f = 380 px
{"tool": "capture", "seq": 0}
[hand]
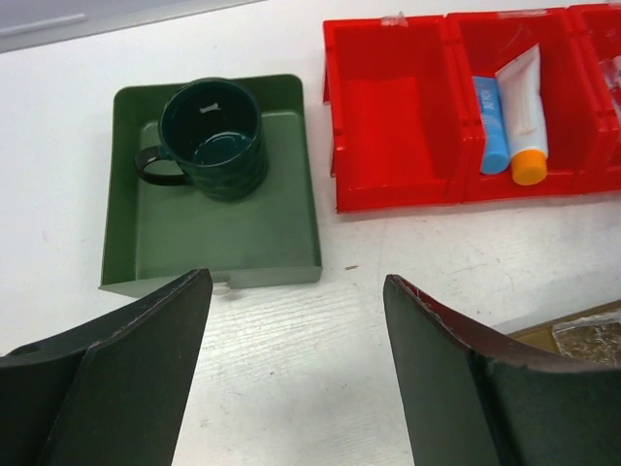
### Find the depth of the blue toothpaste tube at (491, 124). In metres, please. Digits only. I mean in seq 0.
0.359

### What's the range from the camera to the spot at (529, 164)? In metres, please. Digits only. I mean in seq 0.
0.327

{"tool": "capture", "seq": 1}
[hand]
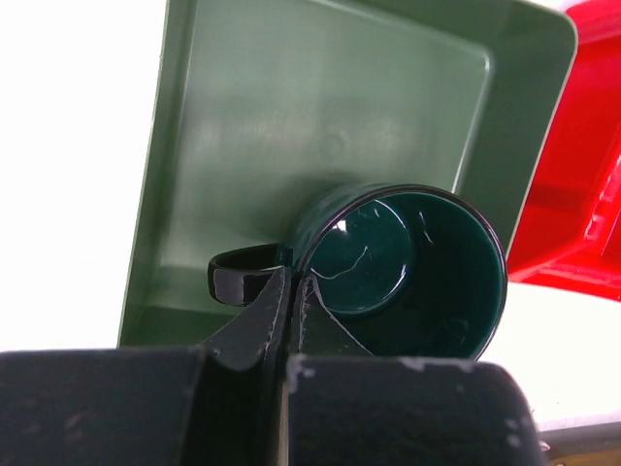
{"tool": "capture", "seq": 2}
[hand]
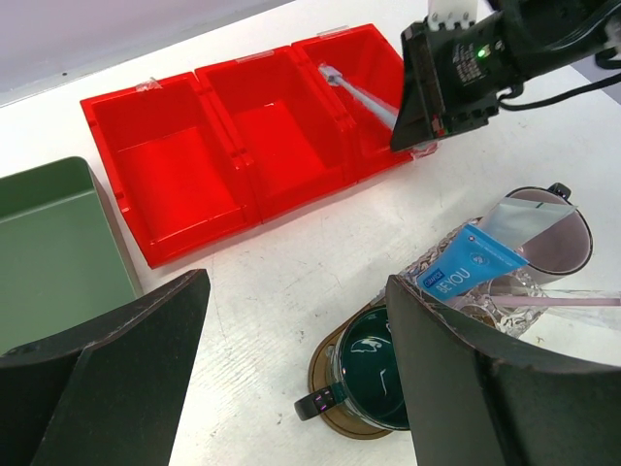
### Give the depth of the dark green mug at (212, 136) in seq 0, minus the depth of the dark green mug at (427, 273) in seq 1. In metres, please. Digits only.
0.208

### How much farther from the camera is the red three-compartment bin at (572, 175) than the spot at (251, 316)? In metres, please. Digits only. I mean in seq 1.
0.096

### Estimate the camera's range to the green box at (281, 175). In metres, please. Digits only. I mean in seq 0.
0.399

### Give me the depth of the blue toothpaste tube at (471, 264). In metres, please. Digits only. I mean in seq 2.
0.273

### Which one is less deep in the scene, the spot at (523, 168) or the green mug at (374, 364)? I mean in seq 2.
green mug at (374, 364)

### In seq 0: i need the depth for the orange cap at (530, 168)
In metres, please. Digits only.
0.327

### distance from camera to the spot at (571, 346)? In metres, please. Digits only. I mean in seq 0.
0.323

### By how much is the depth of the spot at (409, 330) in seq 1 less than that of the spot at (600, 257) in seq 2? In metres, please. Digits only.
0.283

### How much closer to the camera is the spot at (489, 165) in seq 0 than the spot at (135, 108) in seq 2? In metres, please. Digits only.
0.062

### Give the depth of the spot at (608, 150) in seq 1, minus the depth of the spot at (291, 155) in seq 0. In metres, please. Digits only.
-0.230

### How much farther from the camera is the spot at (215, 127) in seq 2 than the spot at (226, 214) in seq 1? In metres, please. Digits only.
0.167

